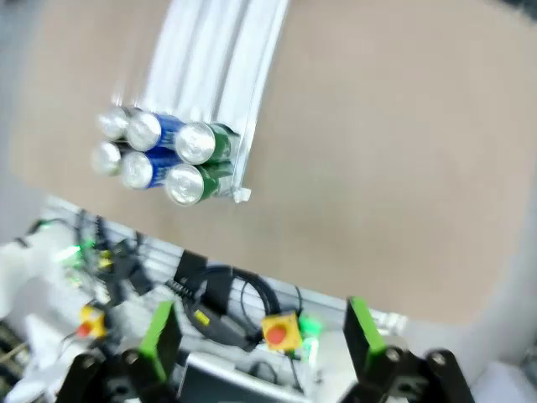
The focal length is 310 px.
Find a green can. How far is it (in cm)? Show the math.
Position in the image: (202, 143)
Opposite edges: (207, 123), (207, 162)
Apparent span = 162 - 123 = 39 px
Physical span ≈ 4.6 cm
Depth = focal length · physical span / apparent span = 310 · 4.6 / 39 = 36.6 cm
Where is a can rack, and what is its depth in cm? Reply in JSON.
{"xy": [210, 66], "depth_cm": 46.0}
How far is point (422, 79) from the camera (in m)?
0.406
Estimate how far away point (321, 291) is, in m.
0.500
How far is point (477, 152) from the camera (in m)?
0.408
